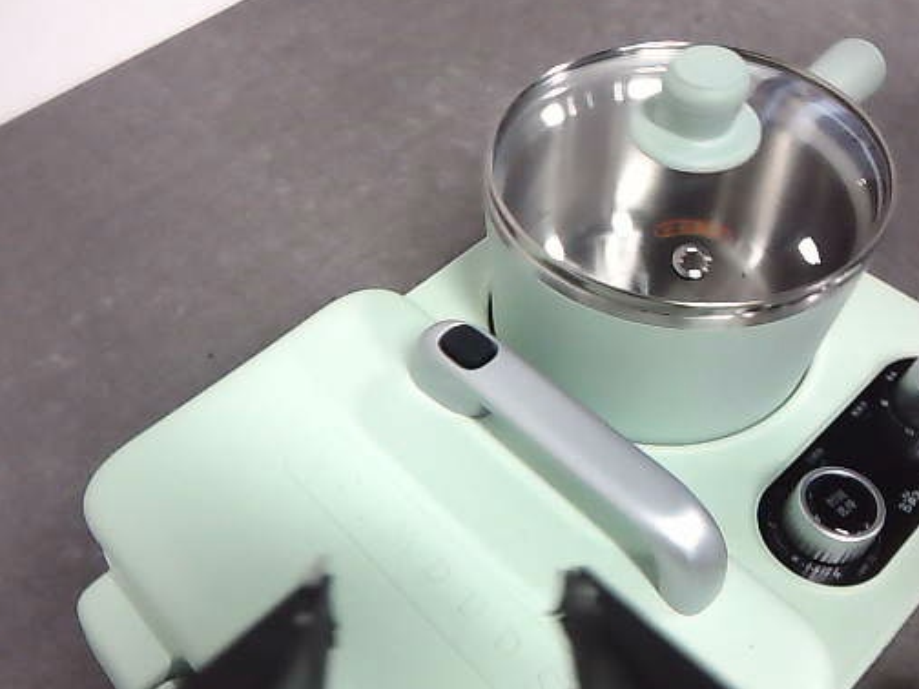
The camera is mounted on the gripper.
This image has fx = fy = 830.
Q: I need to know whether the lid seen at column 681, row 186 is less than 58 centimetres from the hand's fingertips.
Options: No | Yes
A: Yes
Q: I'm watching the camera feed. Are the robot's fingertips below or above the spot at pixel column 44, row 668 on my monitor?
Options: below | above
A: above
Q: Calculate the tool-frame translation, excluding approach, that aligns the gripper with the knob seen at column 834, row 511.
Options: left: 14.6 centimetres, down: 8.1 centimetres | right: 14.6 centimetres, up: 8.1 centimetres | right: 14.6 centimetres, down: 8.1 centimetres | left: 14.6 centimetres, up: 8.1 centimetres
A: right: 14.6 centimetres, down: 8.1 centimetres
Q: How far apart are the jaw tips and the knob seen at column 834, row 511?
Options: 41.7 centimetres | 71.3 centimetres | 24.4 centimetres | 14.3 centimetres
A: 24.4 centimetres
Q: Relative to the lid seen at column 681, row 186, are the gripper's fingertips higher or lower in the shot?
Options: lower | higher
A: lower
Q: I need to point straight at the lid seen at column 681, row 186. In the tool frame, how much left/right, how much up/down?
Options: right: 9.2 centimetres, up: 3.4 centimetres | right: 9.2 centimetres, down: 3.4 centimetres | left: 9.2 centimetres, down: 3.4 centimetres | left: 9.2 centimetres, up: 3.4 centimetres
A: right: 9.2 centimetres, up: 3.4 centimetres
